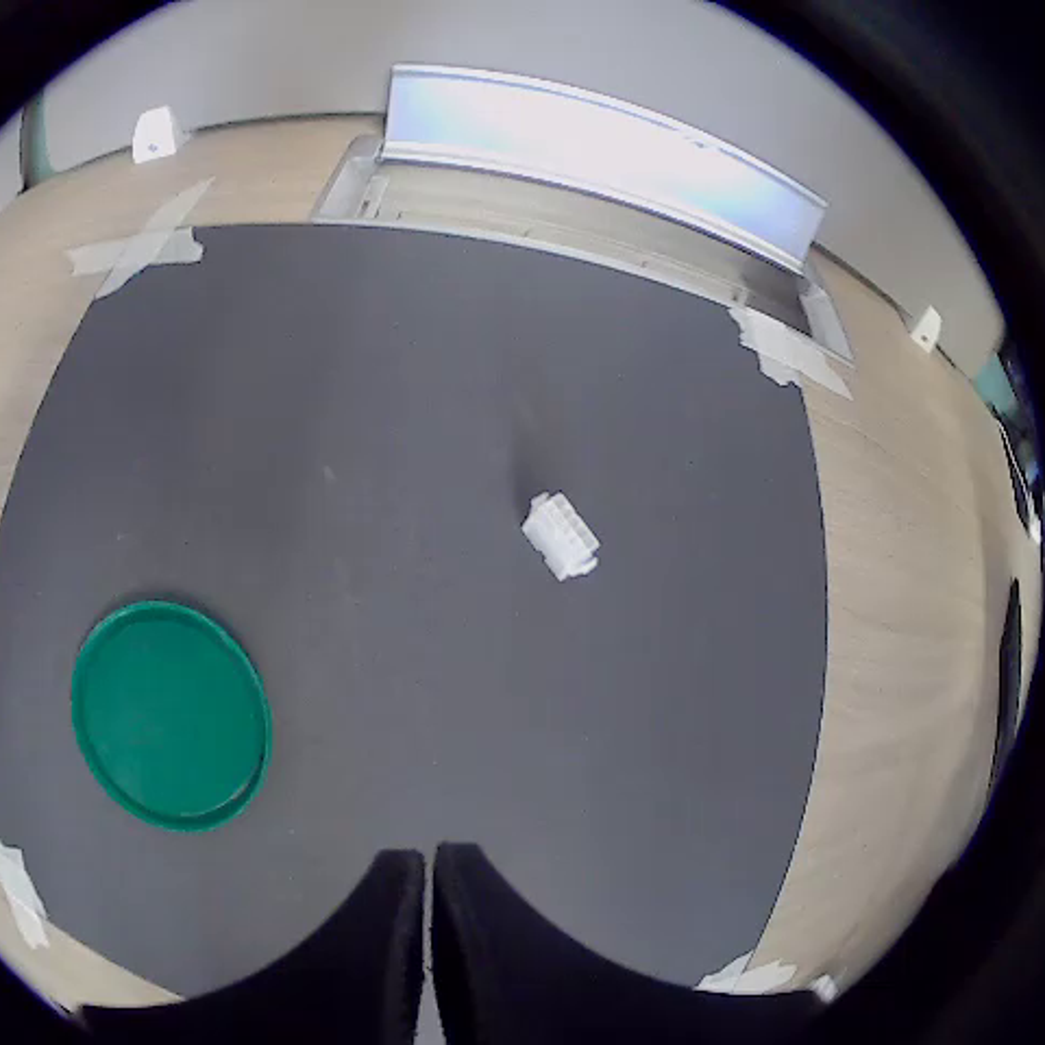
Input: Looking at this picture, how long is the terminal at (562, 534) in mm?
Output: Maybe 32 mm.
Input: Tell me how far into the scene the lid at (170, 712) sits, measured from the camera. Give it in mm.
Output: 190 mm from the camera.
